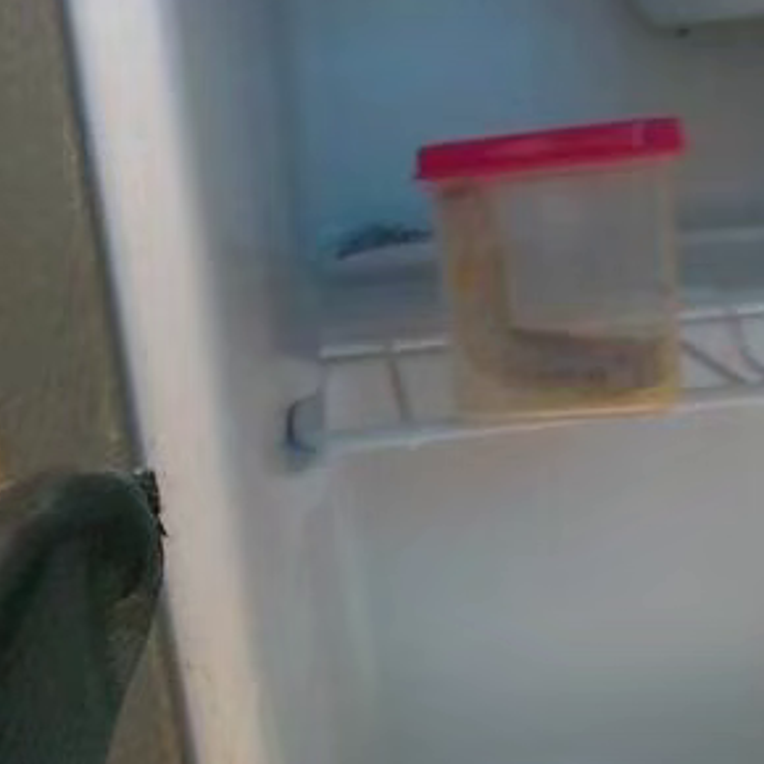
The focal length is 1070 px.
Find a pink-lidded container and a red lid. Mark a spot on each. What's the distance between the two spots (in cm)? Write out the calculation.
Pink-lidded container: at (554, 222), depth ≈ 25.7 cm
Red lid: at (515, 156), depth ≈ 24.9 cm
Gap across the image ≈ 1.7 cm
Depth gap = 25.7 − 24.9 = 0.8 cm
Straight-line distance = √(gap across the image² + depth gap²) = √(1.7² + 0.8²) = 1.9 cm
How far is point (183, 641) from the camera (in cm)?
18.2
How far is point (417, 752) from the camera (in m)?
0.402
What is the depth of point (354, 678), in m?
0.371
